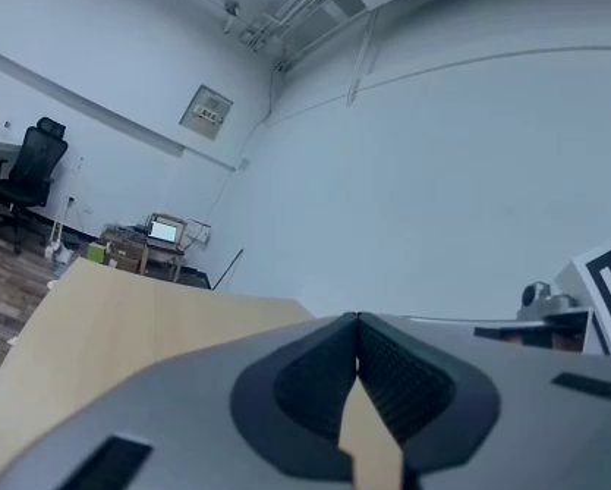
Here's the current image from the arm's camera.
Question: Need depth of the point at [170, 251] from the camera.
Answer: Close to 213.7 centimetres.

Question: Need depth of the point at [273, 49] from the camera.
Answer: Close to 218.7 centimetres.

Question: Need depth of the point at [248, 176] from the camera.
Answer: Close to 243.1 centimetres.

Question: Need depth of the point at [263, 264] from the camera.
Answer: Close to 163.3 centimetres.

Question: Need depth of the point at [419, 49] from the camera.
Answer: Close to 90.4 centimetres.

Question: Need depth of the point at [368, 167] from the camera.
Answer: Close to 101.6 centimetres.

